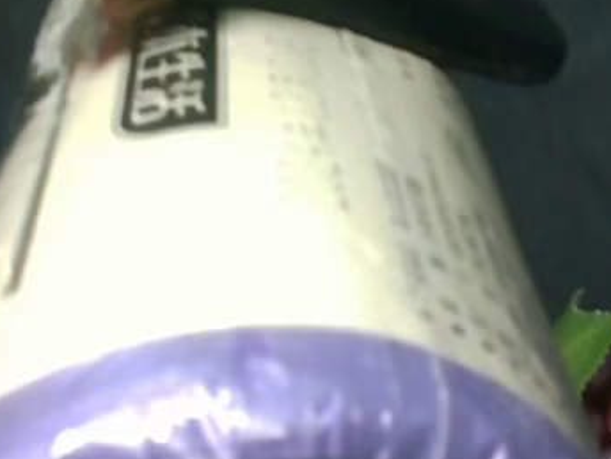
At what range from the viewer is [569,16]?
1.304ft

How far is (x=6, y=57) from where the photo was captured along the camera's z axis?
1.601 feet

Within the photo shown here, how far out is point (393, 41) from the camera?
137 mm

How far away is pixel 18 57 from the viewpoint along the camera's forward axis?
0.486 metres

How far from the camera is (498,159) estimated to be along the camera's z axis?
403 mm

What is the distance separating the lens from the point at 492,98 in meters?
0.406

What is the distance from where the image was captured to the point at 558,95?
395 mm

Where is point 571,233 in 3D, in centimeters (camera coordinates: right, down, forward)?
(9.4, 0.1, 38.7)

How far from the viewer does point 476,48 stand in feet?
0.472

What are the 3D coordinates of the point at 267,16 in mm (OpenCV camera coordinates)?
(-5, -26, 130)

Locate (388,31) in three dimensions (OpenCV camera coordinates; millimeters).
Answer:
(10, -25, 136)

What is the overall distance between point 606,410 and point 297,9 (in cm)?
23.0

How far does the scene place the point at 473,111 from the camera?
409 mm
